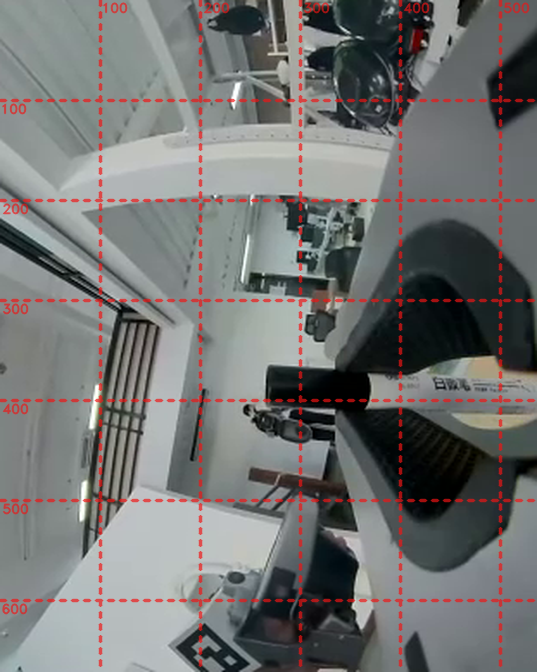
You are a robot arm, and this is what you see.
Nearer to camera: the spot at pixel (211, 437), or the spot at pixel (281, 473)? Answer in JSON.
{"answer": "spot at pixel (281, 473)"}
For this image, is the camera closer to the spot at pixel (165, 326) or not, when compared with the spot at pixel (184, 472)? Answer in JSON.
{"answer": true}
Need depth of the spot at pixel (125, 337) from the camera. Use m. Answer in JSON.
{"answer_m": 3.64}
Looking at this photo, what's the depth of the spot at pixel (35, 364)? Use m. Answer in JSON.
{"answer_m": 4.17}
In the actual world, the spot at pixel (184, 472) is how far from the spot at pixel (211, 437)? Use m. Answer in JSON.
{"answer_m": 0.81}
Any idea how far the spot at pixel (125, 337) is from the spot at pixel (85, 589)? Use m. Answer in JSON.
{"answer_m": 3.33}
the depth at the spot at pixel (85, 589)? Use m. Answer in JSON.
{"answer_m": 1.18}
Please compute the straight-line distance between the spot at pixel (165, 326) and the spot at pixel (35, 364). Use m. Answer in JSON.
{"answer_m": 3.63}
